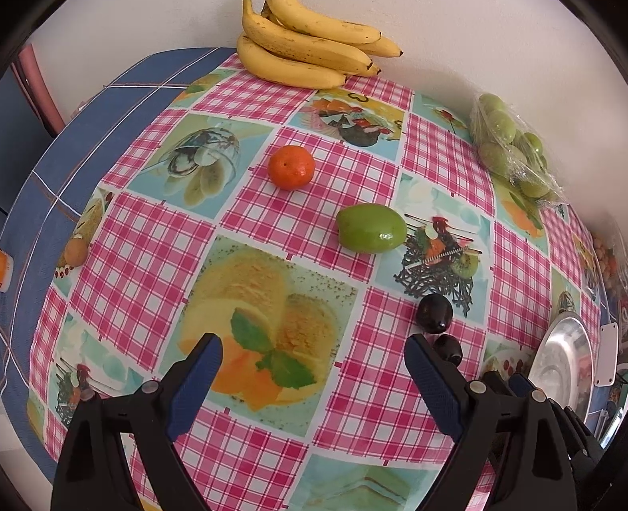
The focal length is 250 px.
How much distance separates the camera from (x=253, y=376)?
0.482ft

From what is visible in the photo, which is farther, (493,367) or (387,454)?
(493,367)

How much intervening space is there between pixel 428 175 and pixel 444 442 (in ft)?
0.83

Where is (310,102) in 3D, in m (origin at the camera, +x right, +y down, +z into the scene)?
(-0.003, -0.181, 0.250)

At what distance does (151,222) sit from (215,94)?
0.622ft

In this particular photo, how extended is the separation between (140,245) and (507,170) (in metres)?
0.41

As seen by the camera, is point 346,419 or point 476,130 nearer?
point 346,419

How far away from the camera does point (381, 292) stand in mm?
178

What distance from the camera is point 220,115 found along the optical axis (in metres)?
0.23

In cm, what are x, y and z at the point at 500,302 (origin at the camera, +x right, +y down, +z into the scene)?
(18.4, 4.3, 18.7)

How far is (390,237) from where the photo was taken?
0.542 feet

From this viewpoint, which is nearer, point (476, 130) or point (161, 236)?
point (161, 236)

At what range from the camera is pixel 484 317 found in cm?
17.9

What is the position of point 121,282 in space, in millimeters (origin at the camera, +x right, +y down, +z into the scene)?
(-159, 19, 156)

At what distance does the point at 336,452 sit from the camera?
0.13m

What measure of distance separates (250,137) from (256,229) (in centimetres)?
10.4

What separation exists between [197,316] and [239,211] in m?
0.09

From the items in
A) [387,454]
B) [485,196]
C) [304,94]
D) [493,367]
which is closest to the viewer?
[387,454]

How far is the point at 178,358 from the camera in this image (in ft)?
0.47

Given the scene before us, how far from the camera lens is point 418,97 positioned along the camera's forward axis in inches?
11.56

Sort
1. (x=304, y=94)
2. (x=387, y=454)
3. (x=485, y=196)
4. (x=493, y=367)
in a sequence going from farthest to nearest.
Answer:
(x=304, y=94), (x=485, y=196), (x=493, y=367), (x=387, y=454)

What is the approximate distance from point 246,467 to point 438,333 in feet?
0.56

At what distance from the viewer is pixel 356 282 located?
0.18 metres
